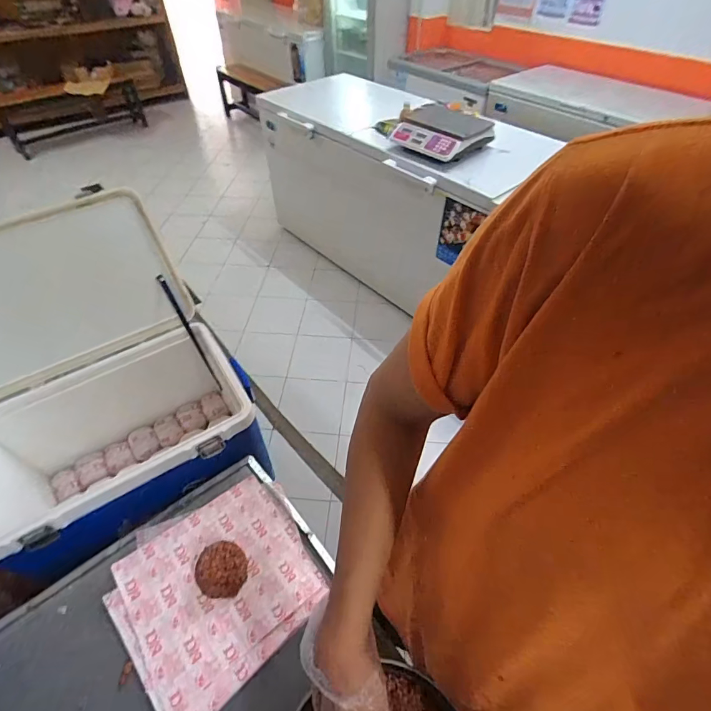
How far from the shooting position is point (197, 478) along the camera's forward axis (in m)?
0.817

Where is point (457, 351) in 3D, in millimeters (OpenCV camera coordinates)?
(74, -3, 293)

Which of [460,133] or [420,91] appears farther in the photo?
[420,91]

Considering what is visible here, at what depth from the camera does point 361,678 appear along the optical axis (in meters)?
0.381

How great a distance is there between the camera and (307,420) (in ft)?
5.779

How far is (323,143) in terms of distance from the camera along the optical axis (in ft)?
6.210

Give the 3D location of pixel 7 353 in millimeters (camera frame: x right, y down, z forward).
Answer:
(-837, -4, 976)

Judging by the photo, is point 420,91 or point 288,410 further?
point 420,91

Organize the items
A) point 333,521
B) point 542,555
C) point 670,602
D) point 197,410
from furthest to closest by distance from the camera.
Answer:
point 333,521, point 197,410, point 542,555, point 670,602

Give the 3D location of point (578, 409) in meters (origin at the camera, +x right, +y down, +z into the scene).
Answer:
(0.125, 0.030, 0.227)

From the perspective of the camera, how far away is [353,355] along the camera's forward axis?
2063 millimetres

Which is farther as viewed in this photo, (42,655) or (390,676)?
(42,655)

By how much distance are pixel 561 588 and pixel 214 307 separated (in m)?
2.227

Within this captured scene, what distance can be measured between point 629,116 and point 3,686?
9.355 ft

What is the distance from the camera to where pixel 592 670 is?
0.276 m

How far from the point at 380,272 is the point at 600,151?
2326mm

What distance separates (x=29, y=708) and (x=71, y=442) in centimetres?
62.2

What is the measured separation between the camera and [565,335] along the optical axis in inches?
8.55

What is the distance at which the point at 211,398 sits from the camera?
1.054 metres

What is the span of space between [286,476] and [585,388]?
5.094 ft

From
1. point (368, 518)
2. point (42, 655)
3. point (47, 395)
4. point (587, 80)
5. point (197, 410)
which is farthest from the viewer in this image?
point (587, 80)

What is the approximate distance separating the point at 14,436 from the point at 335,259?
6.036 feet

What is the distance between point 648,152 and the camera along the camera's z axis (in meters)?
0.185
